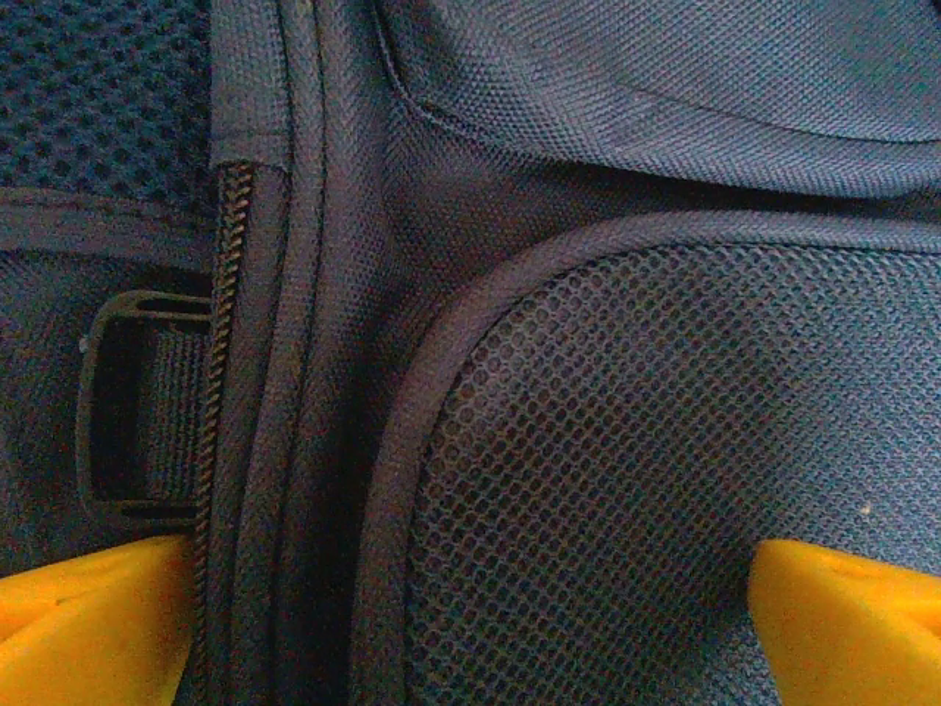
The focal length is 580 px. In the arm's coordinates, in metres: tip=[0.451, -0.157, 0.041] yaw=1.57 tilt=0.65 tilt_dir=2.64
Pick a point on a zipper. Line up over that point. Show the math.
Zipper: at (228, 294)
Spot straight below the gripper: (476, 568)
Gap right in the picture ≈ -0.039 m
Gap up in the picture ≈ 0.043 m
Picture right, in the arm's axes = (cos(yaw), sin(yaw)) = (cos(1.57), sin(1.57)) = (0.001, 1.000)
Picture up, in the arm's axes = (-sin(yaw), cos(yaw)) = (-1.000, 0.001)
Move = gap right * picture right + gap up * picture up = -0.039 * (0.001, 1.000) + 0.043 * (-1.000, 0.001) = (-0.043, -0.039) m
Goal = tip + move = (0.451, -0.157) + (-0.043, -0.039) = (0.408, -0.196) m
Length of the move = sqrt((-0.043)^2 + (-0.039)^2) = 0.058 m
Already lined up (within 0.02 m)? 0.058 >= 0.02, so no
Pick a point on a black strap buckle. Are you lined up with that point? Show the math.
Black strap buckle: at (133, 405)
Spot straight below the gripper: (476, 568)
Gap right in the picture ≈ -0.054 m
Gap up in the picture ≈ 0.026 m
Picture right, in the arm's axes = (cos(yaw), sin(yaw)) = (cos(1.57), sin(1.57)) = (0.001, 1.000)
Picture up, in the arm's axes = (-sin(yaw), cos(yaw)) = (-1.000, 0.001)
Move = gap right * picture right + gap up * picture up = -0.054 * (0.001, 1.000) + 0.026 * (-1.000, 0.001) = (-0.026, -0.054) m
Goal = tip + move = (0.451, -0.157) + (-0.026, -0.054) = (0.425, -0.211) m
Length of the move = sqrt((-0.026)^2 + (-0.054)^2) = 0.060 m
Lined up (within 0.02 m)? 0.060 >= 0.02, so no
